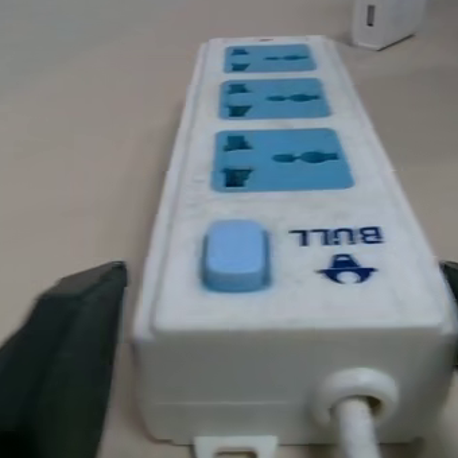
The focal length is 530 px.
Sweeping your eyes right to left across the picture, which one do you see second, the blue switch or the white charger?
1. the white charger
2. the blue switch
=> 2
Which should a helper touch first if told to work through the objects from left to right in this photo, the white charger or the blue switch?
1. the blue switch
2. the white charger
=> 1
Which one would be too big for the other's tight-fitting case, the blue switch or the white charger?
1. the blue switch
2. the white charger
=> 2
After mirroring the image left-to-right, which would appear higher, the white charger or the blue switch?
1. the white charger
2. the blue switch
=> 1
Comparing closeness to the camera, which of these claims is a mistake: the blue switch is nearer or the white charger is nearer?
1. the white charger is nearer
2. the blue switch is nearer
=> 1
